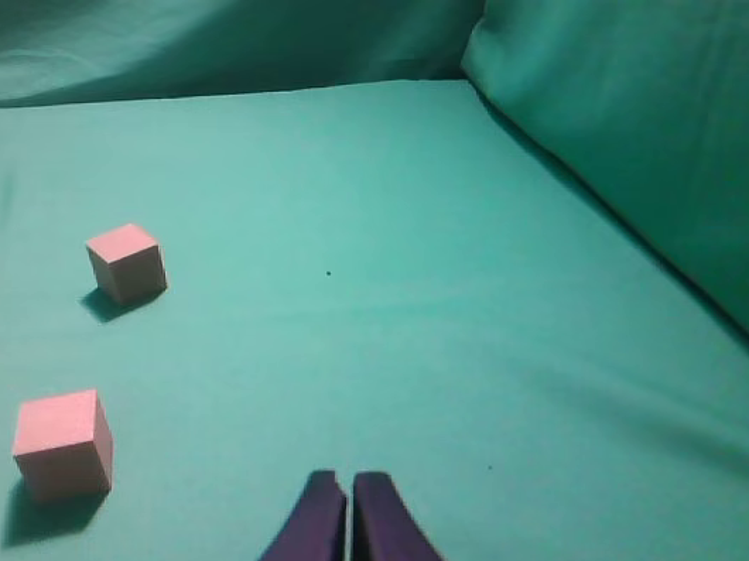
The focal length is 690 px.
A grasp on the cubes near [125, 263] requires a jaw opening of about 0.041 meters.
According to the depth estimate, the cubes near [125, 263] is 0.380 meters from the camera.
